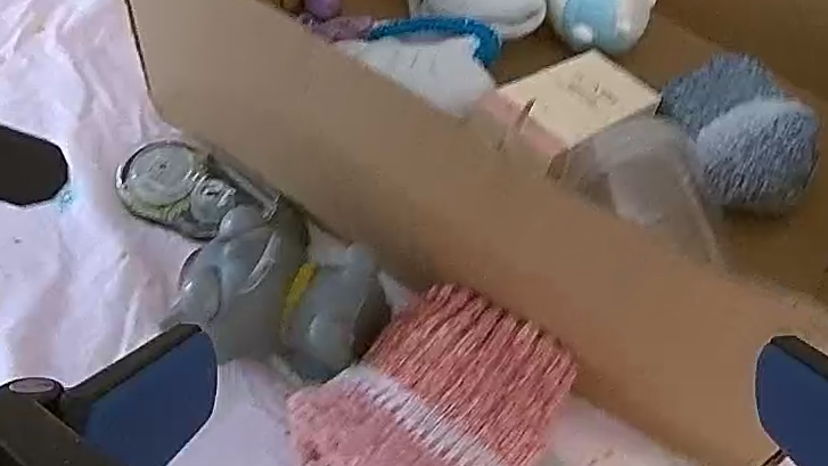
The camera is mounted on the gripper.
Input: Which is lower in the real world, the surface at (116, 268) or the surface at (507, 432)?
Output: The surface at (116, 268)
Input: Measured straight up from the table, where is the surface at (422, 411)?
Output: ~3.3 cm
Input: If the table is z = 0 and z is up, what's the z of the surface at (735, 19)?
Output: ~2.3 cm
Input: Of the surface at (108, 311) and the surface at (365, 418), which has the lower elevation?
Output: The surface at (108, 311)
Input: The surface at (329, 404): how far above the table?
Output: ~3.1 cm
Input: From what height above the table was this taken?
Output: ~26.5 cm
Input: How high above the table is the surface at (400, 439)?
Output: ~3.2 cm
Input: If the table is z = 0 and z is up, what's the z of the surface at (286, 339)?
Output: ~2.2 cm
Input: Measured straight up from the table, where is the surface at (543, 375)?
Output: ~2.8 cm
